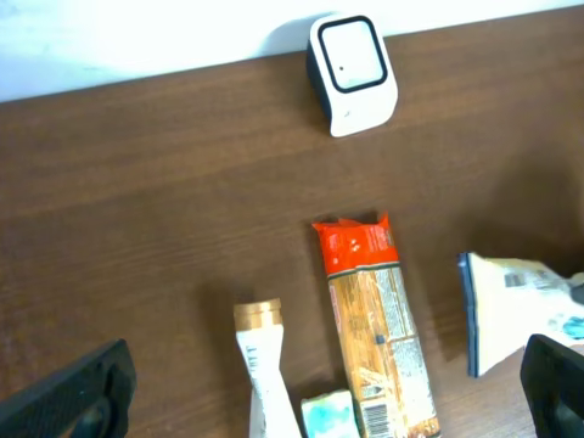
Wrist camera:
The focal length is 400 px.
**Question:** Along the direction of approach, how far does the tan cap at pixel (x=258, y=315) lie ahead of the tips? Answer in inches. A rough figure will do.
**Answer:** approx. 9 in

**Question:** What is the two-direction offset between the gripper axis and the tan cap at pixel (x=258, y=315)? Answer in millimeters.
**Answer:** left 72 mm, down 184 mm

